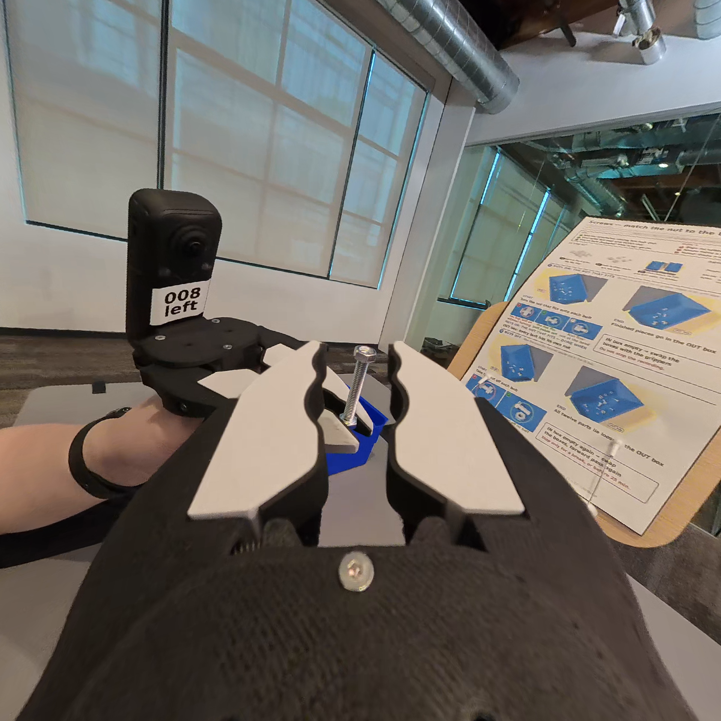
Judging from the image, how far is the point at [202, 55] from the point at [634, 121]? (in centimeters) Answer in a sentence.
The vector from the point at [202, 55] to the point at [634, 121] has a length of 306 cm.

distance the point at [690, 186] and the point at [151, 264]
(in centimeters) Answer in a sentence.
Measured point to point, the point at [690, 186] and the point at [151, 264] are 680 cm apart.

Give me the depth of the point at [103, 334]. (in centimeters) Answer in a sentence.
Looking through the camera, the point at [103, 334] is about 235 cm away.

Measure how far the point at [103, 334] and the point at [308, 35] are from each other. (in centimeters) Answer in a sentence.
The vector from the point at [103, 334] to the point at [308, 35] has a length of 285 cm.

